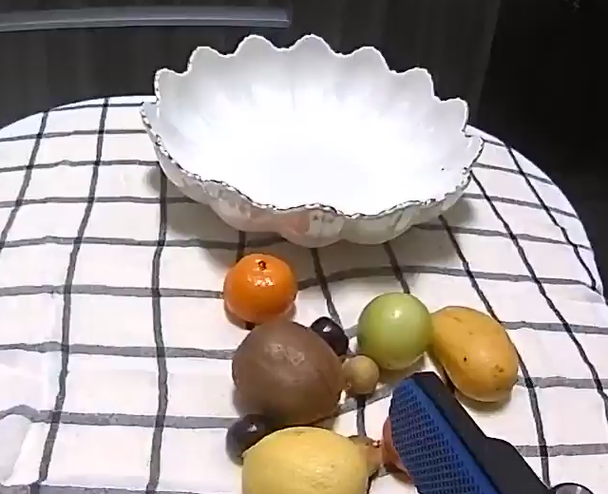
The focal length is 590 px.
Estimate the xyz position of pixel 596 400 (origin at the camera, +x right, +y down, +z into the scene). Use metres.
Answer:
(0.214, 0.108, 0.371)

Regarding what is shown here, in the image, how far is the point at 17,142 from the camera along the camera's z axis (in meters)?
0.509

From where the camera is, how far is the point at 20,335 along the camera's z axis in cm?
34.4

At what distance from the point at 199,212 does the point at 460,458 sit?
1.311 feet

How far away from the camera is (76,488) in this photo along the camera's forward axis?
276 millimetres

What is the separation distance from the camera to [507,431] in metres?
0.347

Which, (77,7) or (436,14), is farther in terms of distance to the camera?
(436,14)

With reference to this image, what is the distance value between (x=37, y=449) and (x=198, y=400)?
0.099 m

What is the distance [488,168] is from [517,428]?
300 mm

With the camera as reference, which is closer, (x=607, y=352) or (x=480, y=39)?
(x=607, y=352)

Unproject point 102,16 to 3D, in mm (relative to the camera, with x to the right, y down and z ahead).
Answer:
(-345, -412, 935)

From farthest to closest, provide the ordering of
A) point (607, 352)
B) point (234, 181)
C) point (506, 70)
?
1. point (506, 70)
2. point (234, 181)
3. point (607, 352)

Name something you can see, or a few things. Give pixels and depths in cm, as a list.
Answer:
- black-and-white checked cloth [62, 325]: 35.8 cm

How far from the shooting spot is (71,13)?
3.027ft

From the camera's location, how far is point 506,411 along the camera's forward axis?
35.9 centimetres

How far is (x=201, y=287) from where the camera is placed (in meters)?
0.407

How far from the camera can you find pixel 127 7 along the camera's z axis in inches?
36.90

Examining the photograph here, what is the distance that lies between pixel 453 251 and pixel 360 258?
0.272ft
